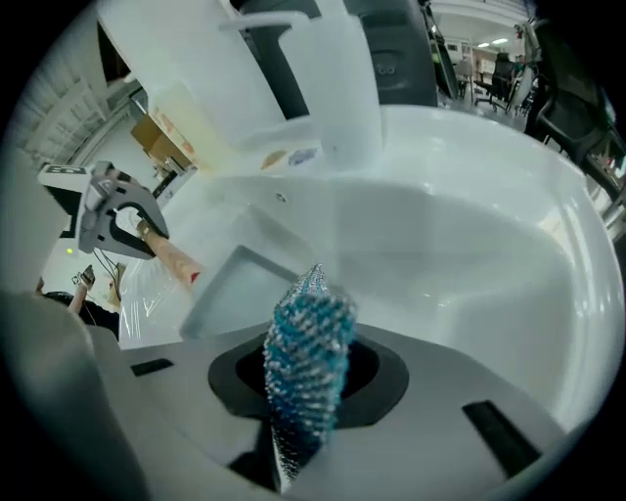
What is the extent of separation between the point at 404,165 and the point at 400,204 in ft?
0.101

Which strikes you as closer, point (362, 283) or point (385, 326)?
point (385, 326)

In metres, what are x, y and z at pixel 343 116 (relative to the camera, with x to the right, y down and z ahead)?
(0.022, -0.092, 0.082)

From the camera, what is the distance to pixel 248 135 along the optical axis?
234 mm

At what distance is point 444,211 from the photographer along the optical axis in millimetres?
80

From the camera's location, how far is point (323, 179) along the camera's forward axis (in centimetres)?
12.7

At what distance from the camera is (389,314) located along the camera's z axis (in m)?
0.159

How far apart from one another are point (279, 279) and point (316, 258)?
7.1cm

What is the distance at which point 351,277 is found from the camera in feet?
0.671

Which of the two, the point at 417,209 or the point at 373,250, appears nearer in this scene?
the point at 417,209

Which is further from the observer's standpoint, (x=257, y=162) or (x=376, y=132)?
(x=257, y=162)

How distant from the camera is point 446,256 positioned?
103mm

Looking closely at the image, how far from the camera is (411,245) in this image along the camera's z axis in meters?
0.121

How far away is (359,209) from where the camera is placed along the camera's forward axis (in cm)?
13.0

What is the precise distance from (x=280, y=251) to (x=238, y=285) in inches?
3.67

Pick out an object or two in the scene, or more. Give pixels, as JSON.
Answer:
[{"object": "blue-and-silver mesh scrubber", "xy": [310, 338]}]

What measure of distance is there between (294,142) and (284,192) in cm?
8.2

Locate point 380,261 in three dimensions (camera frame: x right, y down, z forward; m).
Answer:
(0.079, 0.016, 0.165)
